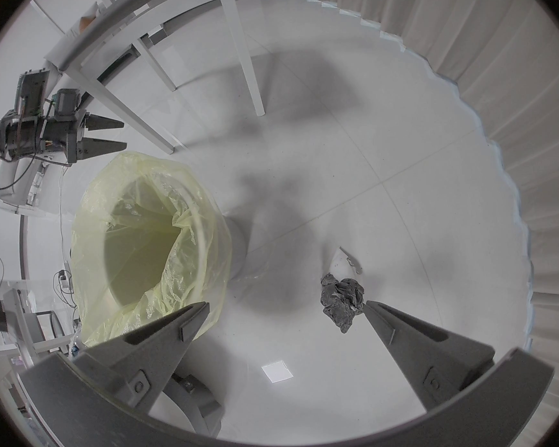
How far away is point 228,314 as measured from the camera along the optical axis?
40.6 centimetres

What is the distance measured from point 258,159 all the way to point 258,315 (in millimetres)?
423

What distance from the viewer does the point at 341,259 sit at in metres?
0.36

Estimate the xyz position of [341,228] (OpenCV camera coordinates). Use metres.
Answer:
(0.155, 0.012, 0.403)

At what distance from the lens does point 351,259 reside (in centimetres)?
39.1

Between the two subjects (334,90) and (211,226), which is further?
(334,90)

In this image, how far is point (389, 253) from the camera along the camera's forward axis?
0.38 meters

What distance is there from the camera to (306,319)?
38.4 centimetres

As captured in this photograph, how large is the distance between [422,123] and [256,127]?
582mm

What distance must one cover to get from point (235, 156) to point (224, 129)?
11.9cm

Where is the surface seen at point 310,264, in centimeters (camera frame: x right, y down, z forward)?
(7.5, 10.2, 40.1)

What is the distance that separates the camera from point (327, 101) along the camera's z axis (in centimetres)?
45.6

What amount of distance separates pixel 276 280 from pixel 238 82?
0.70 meters

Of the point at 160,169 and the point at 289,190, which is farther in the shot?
the point at 289,190

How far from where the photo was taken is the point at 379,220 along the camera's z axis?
0.39 m

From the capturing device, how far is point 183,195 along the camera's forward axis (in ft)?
0.60

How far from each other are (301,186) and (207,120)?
40.7cm

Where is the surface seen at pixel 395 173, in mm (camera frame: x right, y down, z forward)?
(329, -142, 403)

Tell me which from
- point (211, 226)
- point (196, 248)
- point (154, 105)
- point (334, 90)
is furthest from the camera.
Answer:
point (154, 105)

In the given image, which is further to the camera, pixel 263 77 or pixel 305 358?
pixel 263 77

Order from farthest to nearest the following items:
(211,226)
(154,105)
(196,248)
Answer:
(154,105), (211,226), (196,248)

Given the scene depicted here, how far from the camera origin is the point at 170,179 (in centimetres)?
18.8

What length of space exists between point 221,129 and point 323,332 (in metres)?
0.67
